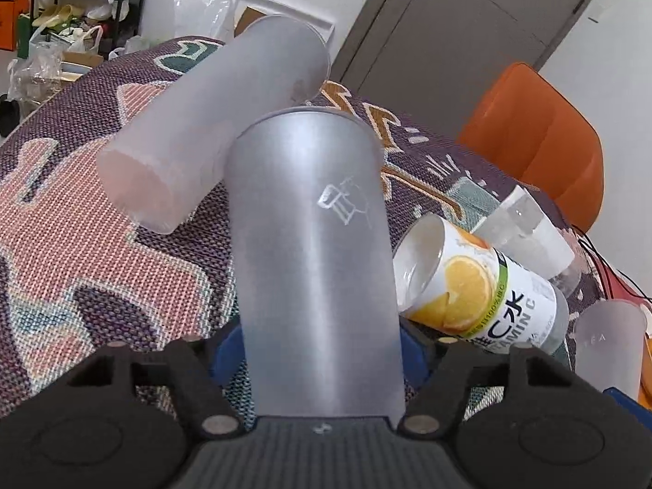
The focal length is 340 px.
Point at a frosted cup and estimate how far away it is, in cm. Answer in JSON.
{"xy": [308, 214], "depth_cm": 11.9}
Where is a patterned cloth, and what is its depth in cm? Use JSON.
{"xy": [57, 278], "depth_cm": 12.7}
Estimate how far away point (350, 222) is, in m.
0.12
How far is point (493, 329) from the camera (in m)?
0.17
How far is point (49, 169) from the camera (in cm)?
15.7
